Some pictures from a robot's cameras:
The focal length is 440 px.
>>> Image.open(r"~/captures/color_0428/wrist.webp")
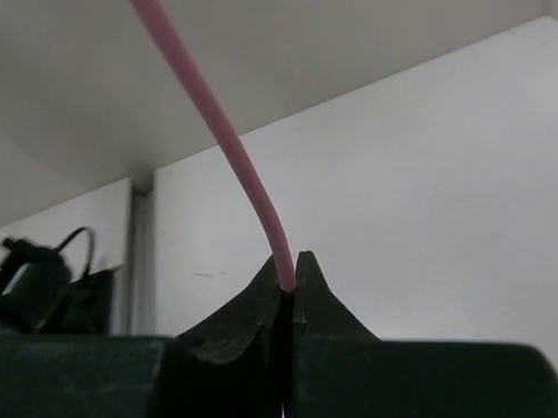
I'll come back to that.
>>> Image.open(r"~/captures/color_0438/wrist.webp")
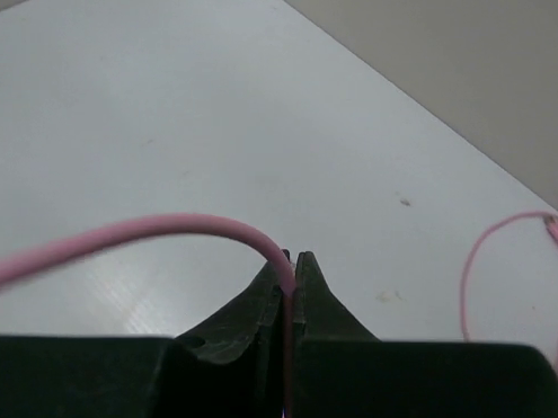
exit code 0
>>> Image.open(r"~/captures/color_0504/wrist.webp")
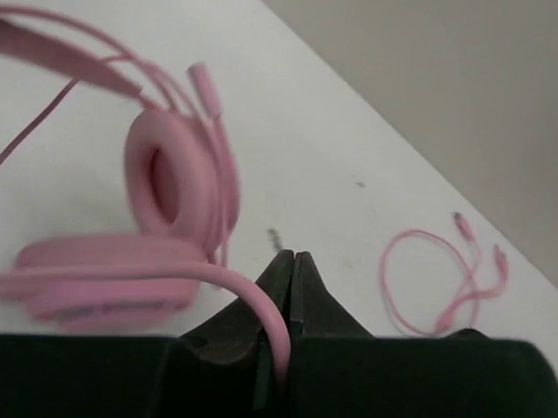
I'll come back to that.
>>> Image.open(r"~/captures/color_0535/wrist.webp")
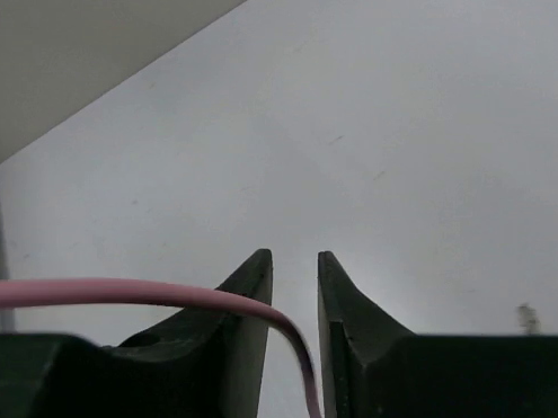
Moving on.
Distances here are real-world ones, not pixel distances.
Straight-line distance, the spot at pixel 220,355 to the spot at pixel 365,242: 31.5 cm.
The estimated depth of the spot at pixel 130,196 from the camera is 49.9 cm.
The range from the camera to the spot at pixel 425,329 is 31.7 cm.
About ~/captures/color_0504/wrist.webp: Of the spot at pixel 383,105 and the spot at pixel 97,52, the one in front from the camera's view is the spot at pixel 97,52.
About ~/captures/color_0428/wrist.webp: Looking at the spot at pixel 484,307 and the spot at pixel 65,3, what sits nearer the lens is the spot at pixel 484,307.
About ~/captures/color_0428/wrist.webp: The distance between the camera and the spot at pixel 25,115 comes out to 64.0 cm.
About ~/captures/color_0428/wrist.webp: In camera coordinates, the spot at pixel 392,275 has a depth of 45.1 cm.
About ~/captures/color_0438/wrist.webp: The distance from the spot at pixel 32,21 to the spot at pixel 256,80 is 31.4 cm.
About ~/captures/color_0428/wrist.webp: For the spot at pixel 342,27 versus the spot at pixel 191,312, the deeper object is the spot at pixel 342,27.
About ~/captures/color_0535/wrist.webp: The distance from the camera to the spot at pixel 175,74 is 58.5 cm.
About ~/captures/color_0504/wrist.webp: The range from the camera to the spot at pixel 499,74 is 54.8 cm.
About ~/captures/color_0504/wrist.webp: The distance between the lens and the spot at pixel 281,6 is 70.1 cm.
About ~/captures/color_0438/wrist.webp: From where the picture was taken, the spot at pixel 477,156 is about 57.7 cm away.
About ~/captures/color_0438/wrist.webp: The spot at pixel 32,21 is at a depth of 61.7 cm.
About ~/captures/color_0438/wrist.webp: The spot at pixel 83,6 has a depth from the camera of 64.1 cm.
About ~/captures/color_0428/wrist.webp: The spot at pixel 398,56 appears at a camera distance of 69.9 cm.
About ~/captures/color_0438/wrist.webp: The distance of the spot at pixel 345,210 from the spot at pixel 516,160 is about 23.7 cm.
